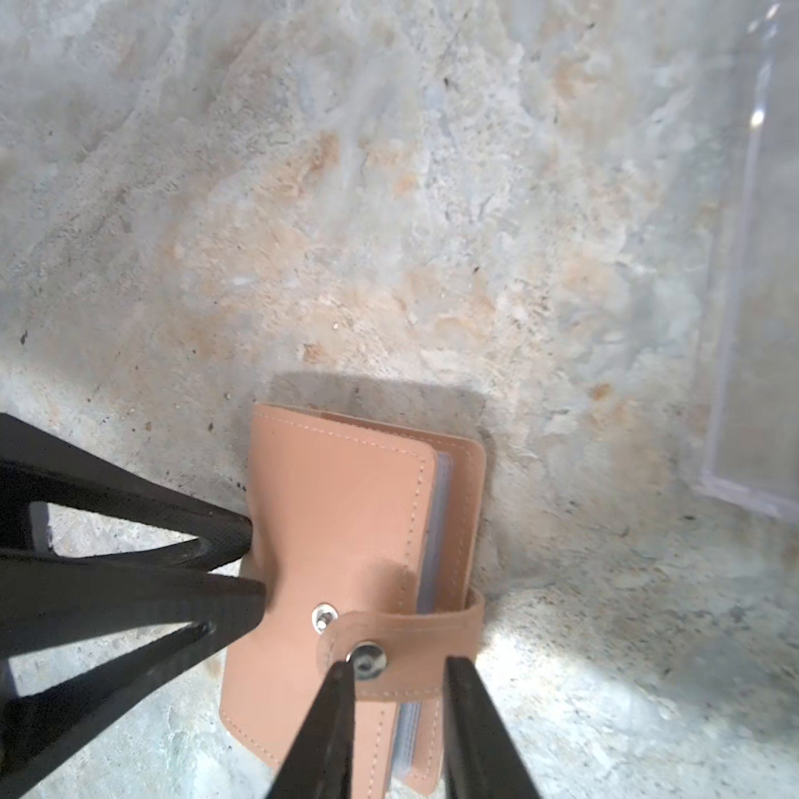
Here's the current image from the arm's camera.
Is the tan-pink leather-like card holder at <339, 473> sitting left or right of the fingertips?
Left.

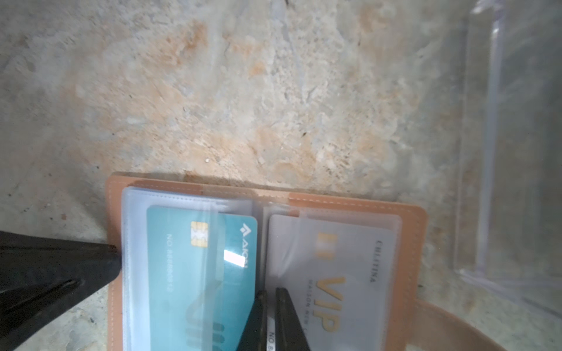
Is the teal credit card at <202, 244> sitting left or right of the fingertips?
Left.

